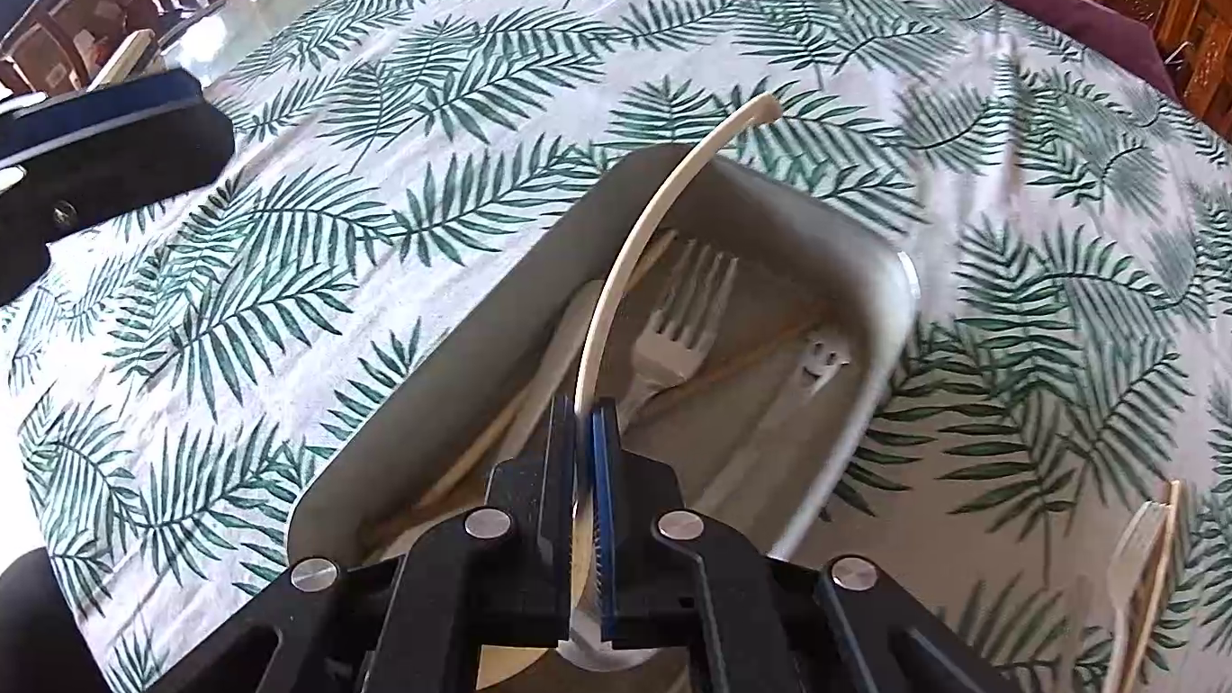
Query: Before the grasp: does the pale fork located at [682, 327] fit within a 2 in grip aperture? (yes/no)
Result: yes
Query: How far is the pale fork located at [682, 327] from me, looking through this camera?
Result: approximately 8.7 in
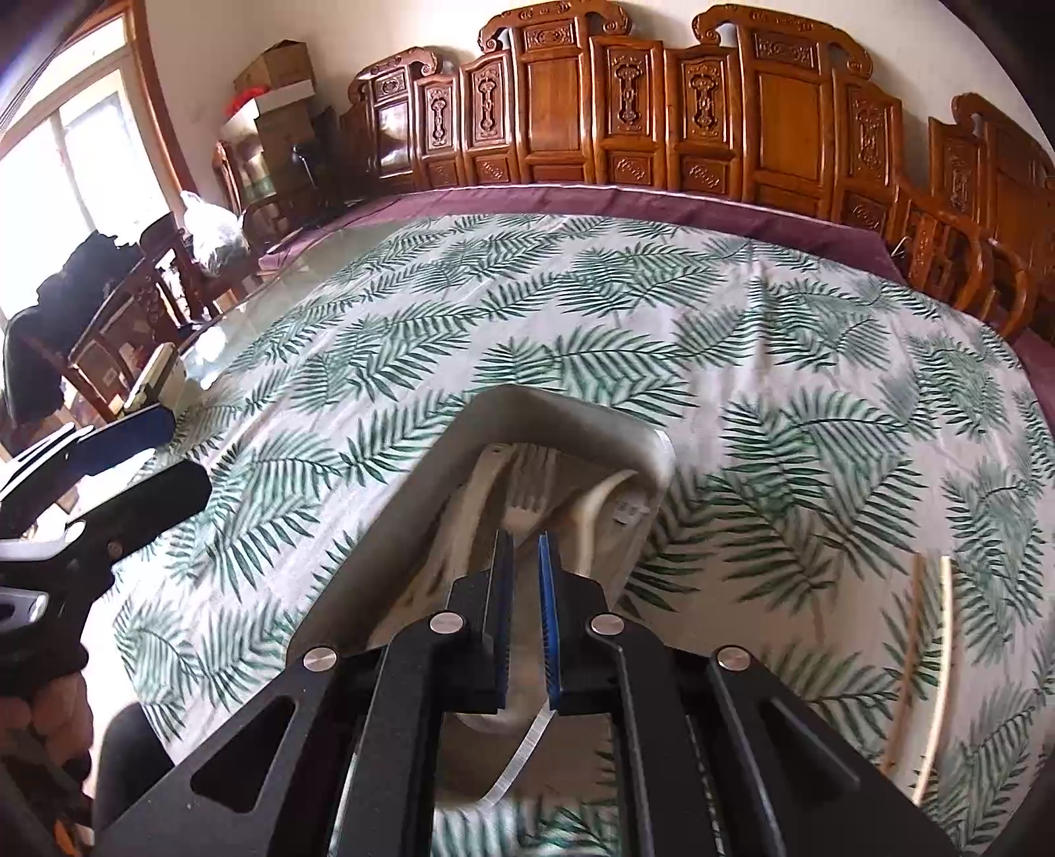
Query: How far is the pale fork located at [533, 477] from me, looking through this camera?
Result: approximately 9.8 in
